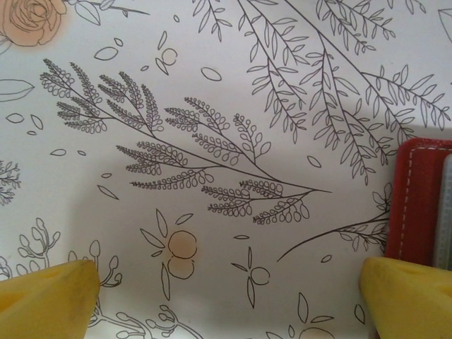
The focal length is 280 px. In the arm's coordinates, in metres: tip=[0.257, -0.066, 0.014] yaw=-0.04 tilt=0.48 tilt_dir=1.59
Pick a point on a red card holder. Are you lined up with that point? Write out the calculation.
Red card holder: pixel (417, 187)
Spot straight below the gripper: (233, 267)
Gap right in the image ≈ 0.060 m
Gap up in the image ≈ 0.027 m
Image right, in the arm's axes = (cos(yaw), sin(yaw)) = (cos(-0.04), sin(-0.04)) = (0.999, -0.040)
Image up, in the arm's axes = (-sin(yaw), cos(yaw)) = (0.040, 0.999)
Move = gap right * image right + gap up * image up = 0.060 * (0.999, -0.040) + 0.027 * (0.040, 0.999) = (0.061, 0.025) m
New position = tip + move = (0.257, -0.066) + (0.061, 0.025) = (0.318, -0.041) m
Length of the move = sqrt(0.061^2 + 0.025^2) = 0.066 m
Lined up (within 0.02 m)? 0.066 >= 0.02, so no
